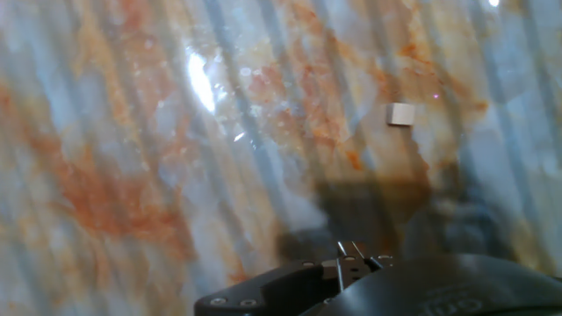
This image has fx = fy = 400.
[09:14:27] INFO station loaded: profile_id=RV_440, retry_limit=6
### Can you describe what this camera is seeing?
The camera looks down on a glossy surface patterned like rusty corrugated metal, in pale blue-grey with orange-brown patches. A small pale block sits on it toward the right, and a dark gripper reaches in from the bottom edge. Bright light reflects off the surface, and a shadow falls near the gripper.

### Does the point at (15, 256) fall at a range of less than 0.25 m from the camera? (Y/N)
N.

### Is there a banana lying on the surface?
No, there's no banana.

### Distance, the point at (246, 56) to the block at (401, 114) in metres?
0.146 m.

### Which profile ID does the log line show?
The log line shows the profile ID RV_440.

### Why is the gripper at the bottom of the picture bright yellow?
It isn't yellow; it's black or dark grey.

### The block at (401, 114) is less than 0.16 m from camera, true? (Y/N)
N.

